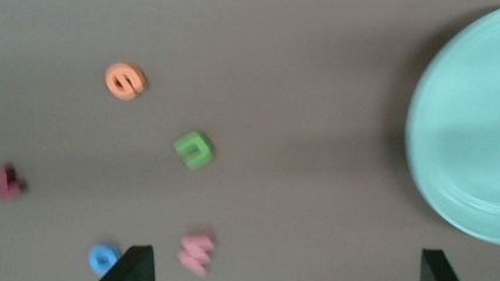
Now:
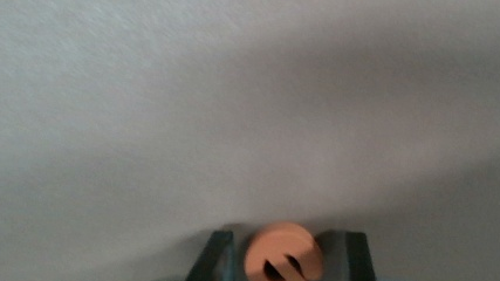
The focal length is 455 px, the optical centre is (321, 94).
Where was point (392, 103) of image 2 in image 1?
[193, 22]
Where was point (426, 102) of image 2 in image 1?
[208, 24]
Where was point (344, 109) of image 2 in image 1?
[170, 20]
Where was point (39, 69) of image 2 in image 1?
out of view
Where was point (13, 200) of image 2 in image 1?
[12, 31]
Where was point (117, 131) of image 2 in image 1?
[65, 9]
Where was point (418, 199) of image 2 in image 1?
[200, 68]
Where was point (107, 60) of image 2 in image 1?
out of view
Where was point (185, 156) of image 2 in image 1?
[95, 27]
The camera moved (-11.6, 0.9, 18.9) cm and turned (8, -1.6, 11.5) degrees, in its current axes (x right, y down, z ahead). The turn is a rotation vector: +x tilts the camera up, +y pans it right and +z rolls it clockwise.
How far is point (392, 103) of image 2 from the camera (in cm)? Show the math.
Match in image 1: (193, 22)
Lens distortion: small
With the camera's turn undone = (193, 22) rotated by (-8, 1.6, -11.5) degrees = (202, 111)
Parallax in x = 202 − 392 = -190 px
Pixels from centre = 202 − 321 = -119 px
Depth = (focal length × move right − pixels from centre × move ahead) ÷ parallax = (455 × (-11.6) − (-119) × 18.9) ÷ (-190) = (-5278 − (-2249.1)) ÷ (-190) = -3028.9 ÷ (-190) = 15.9 cm
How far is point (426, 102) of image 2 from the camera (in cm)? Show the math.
Match in image 1: (208, 24)
Lens distortion: small
With the camera's turn undone = (208, 24) rotated by (-8, 1.6, -11.5) degrees = (217, 110)
Parallax in x = 217 − 426 = -209 px
Pixels from centre = 217 − 321 = -104 px
Depth = (focal length × move right − pixels from centre × move ahead) ÷ parallax = (455 × (-11.6) − (-104) × 18.9) ÷ (-209) = (-5278 − (-1965.6)) ÷ (-209) = -3312.4 ÷ (-209) = 15.8 cm
